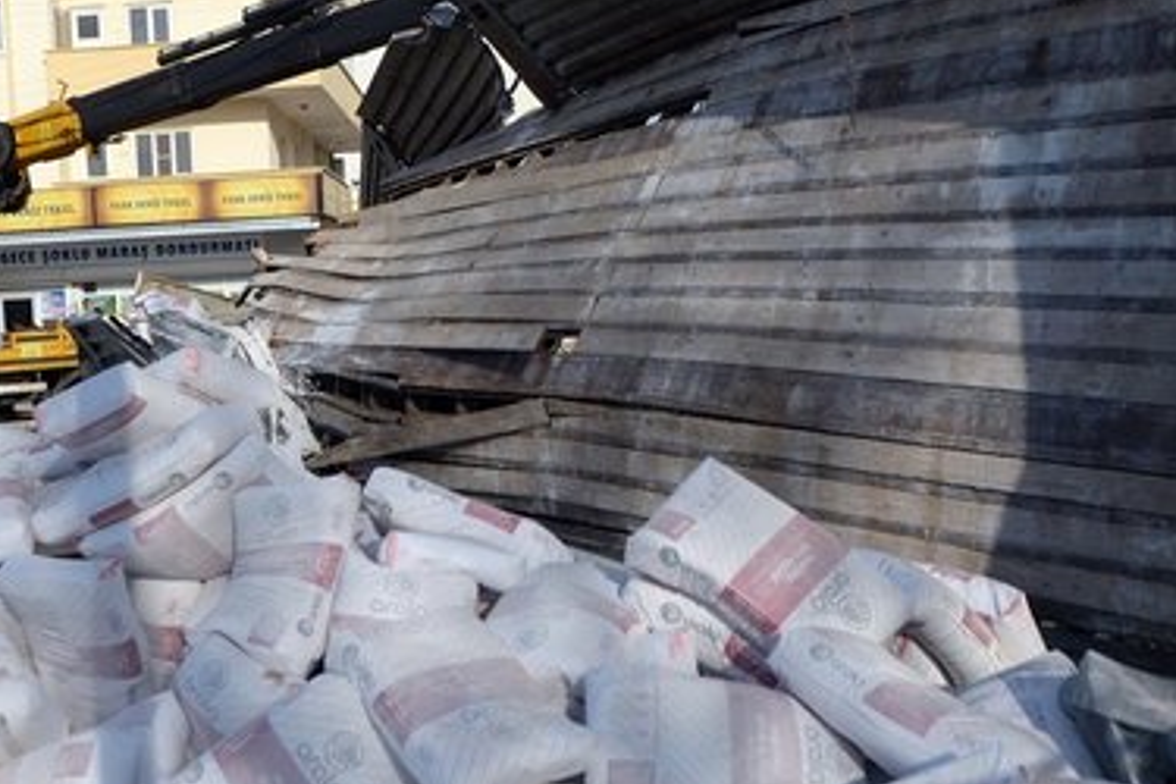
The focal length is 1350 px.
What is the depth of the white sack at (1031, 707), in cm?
307.9
